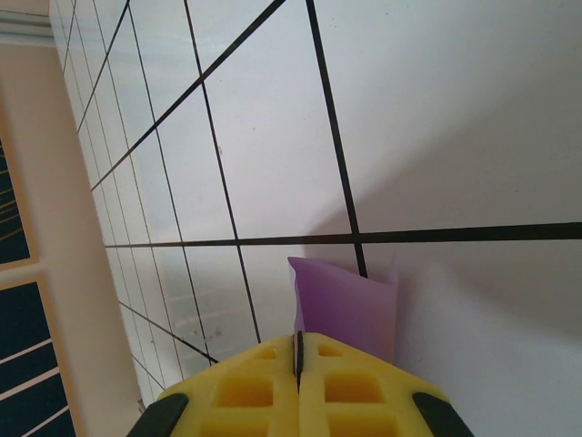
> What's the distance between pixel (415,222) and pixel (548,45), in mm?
57
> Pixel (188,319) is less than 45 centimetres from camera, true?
Yes
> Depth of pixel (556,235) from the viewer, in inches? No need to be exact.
3
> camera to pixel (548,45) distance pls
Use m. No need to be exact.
0.08
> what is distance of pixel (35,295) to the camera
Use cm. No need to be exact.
62
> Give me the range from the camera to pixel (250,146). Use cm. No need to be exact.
19
